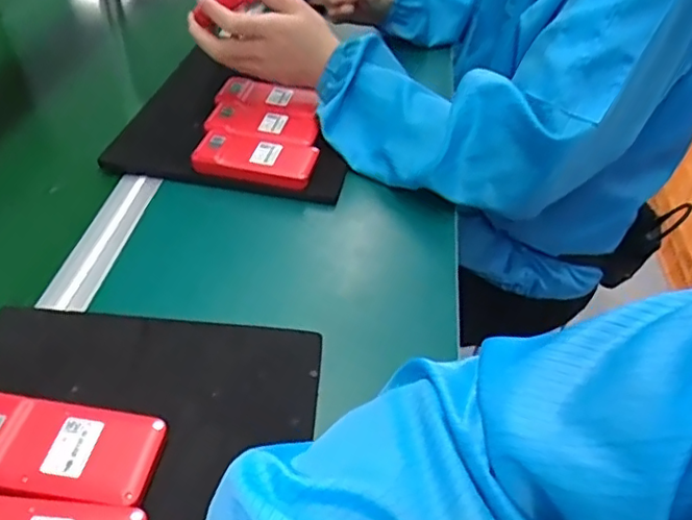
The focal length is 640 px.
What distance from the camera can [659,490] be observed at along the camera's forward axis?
0.253 meters

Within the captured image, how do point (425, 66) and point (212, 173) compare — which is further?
point (425, 66)

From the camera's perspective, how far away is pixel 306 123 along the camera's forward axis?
0.705 m

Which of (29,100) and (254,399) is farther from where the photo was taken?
(29,100)

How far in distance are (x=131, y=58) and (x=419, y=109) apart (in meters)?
1.086

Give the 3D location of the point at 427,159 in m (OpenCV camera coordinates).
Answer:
(0.079, -0.097, 0.631)

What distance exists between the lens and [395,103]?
67.0 centimetres

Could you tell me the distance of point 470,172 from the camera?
61.8cm

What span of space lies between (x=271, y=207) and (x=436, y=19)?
455 mm

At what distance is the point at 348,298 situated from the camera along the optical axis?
0.613 m

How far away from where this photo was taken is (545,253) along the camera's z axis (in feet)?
2.829

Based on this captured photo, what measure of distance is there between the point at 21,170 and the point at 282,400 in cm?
138.1

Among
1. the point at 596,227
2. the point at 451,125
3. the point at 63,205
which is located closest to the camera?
the point at 451,125

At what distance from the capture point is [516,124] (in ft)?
1.954

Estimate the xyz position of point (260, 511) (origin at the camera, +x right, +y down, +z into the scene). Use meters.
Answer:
(-0.038, 0.110, 0.272)

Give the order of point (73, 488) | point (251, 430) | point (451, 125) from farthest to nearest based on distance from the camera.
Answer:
point (451, 125), point (251, 430), point (73, 488)

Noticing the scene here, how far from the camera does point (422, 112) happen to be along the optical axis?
25.43 inches

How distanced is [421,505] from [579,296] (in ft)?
2.194

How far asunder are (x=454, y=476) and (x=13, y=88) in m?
1.471

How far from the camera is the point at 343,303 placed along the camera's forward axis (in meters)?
0.613

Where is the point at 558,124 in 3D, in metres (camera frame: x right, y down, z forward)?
(0.185, -0.118, 0.572)

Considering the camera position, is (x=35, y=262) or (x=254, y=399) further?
(x=35, y=262)

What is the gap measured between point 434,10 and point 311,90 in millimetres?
303
